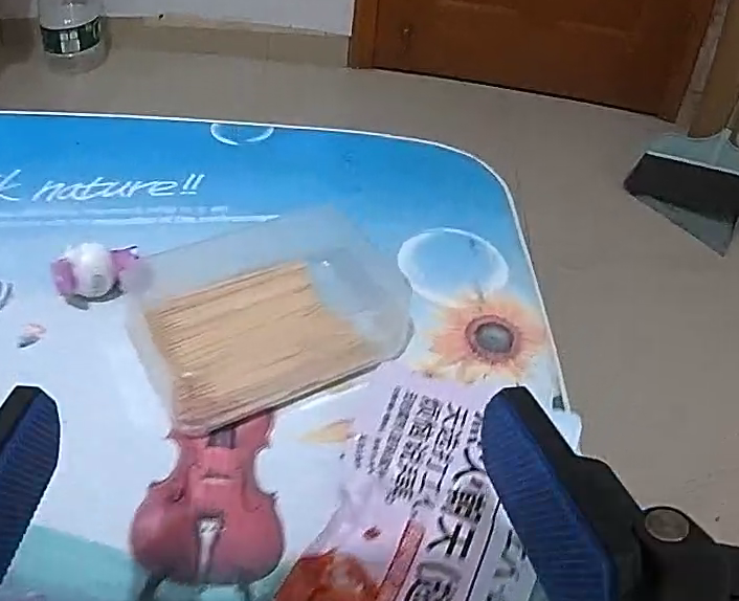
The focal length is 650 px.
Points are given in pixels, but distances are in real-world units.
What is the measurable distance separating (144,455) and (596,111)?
5.282 ft

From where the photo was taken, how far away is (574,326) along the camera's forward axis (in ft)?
3.430

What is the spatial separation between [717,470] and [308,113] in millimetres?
1100

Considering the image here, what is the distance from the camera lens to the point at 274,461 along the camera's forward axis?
0.672 feet

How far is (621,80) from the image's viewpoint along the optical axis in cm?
152.2

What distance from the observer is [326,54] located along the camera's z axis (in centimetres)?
153.4

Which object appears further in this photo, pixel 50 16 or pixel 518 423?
pixel 50 16

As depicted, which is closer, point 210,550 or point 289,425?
point 210,550

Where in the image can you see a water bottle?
[72, 19]

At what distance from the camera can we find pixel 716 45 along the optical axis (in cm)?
135.4

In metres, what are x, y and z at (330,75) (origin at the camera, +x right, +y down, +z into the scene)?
(-0.089, -0.551, 1.510)

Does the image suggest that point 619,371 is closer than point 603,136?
Yes

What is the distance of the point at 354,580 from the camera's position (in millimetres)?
168

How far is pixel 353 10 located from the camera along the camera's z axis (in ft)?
4.742

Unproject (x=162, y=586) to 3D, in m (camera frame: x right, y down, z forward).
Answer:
(-0.057, 0.086, 0.168)

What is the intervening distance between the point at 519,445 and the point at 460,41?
1.539 meters

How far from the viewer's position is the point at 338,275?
10.61 inches
